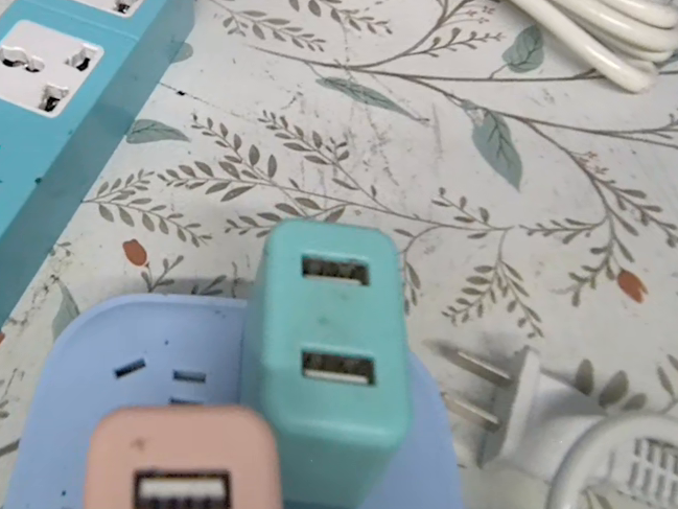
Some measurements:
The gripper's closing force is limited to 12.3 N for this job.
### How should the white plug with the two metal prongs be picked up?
By its plastic body, without bending the prongs

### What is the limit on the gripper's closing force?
12.3 N

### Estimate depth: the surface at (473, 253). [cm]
Roughly 24.1cm.

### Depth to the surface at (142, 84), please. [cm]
Looks like 23.8cm.

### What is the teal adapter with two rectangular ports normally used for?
Charging USB devices

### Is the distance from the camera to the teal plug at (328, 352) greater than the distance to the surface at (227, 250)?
No.

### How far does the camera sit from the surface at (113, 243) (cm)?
It's roughly 21.5cm from the lens.

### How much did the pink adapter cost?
The photo can't show what the pink adapter cost.

